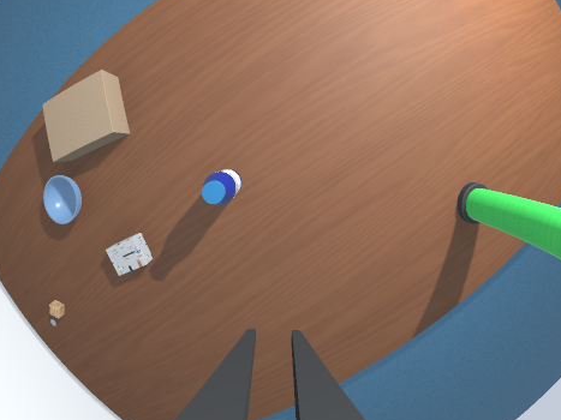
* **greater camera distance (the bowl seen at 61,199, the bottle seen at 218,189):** the bowl
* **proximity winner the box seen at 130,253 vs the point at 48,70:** the box seen at 130,253
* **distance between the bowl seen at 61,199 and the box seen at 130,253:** 22 cm
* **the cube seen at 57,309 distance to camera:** 52 cm
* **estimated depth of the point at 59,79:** 127 cm
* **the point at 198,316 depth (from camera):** 56 cm
